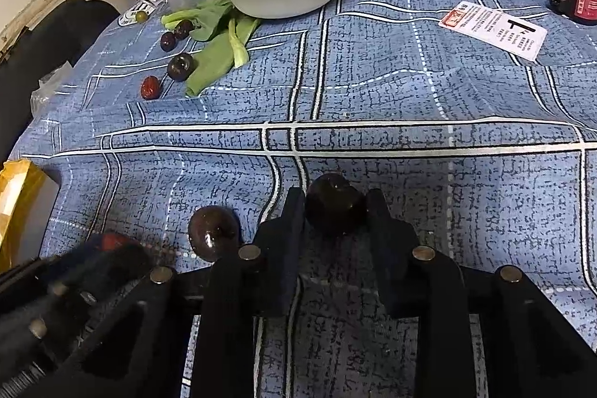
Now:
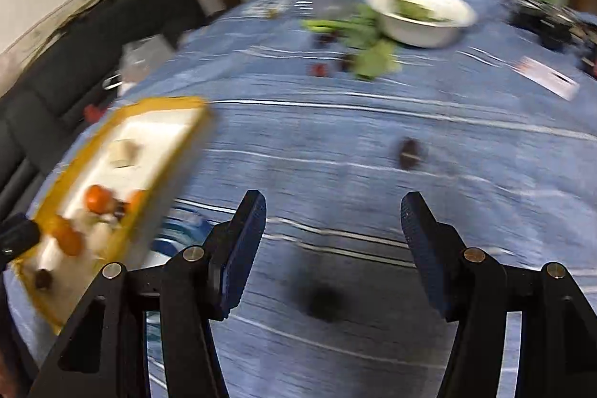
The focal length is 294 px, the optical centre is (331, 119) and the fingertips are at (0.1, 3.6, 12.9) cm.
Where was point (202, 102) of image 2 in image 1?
[31, 163]
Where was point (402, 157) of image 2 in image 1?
[204, 242]
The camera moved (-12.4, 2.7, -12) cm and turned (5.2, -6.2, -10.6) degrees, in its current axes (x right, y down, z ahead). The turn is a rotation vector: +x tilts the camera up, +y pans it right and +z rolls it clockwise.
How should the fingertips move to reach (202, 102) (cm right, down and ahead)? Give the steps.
Same point in image 1: (31, 163)
Lens distortion: too large to triangulate
Estimated depth ~ 30.8 cm
Right of the camera ~ -14.5 cm
Down from the camera ~ -2.0 cm
Offset = (right, down, depth) - fingertips = (-14.5, -2.0, 30.8) - (0.1, 3.6, 12.9) = (-14.6, -5.6, 17.9) cm
Between the fingers? no
